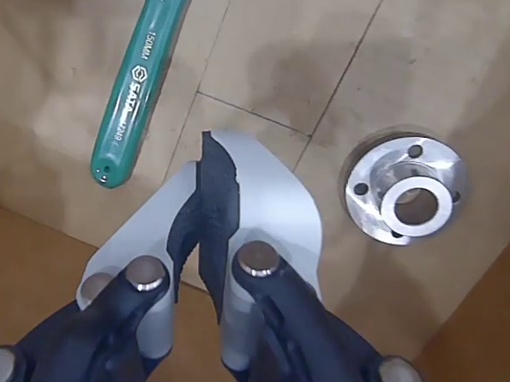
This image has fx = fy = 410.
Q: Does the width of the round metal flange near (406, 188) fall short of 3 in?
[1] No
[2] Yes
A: [2]
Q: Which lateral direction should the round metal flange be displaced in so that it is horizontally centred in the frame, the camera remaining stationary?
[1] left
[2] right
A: [1]
